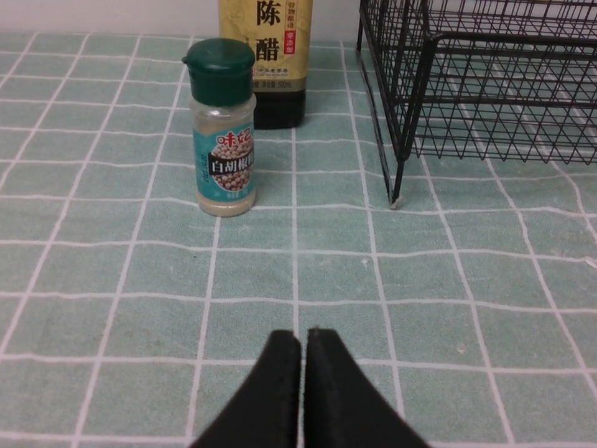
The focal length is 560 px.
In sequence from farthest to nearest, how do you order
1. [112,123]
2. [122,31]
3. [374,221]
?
1. [122,31]
2. [112,123]
3. [374,221]

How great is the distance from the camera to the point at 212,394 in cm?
25.5

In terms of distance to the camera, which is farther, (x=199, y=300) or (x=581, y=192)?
(x=581, y=192)

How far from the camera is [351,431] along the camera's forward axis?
77mm

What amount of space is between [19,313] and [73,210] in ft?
0.27

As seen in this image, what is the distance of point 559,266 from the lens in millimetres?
338

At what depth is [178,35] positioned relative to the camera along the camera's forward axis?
0.55 metres

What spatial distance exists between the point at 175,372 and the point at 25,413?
0.06m

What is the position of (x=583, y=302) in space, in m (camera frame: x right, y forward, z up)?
(0.160, 0.318, -0.044)

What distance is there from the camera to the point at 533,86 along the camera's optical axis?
1.650 ft

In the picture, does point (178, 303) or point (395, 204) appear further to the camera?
point (395, 204)

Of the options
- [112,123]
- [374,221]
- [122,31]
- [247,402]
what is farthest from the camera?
[122,31]

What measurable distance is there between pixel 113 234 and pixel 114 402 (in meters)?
0.11

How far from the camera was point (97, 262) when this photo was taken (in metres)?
0.31

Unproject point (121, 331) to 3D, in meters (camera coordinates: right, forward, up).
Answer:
(-0.088, 0.277, -0.053)

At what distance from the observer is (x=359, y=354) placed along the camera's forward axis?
278 millimetres

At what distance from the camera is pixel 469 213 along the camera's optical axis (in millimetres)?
370

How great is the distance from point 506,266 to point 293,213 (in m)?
0.13

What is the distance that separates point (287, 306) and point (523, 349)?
0.404ft

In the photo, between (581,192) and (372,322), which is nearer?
(372,322)

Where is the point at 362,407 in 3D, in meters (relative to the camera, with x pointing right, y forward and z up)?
(0.010, 0.084, -0.027)

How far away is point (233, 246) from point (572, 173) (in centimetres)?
25.8

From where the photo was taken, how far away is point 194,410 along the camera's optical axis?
24.8 cm
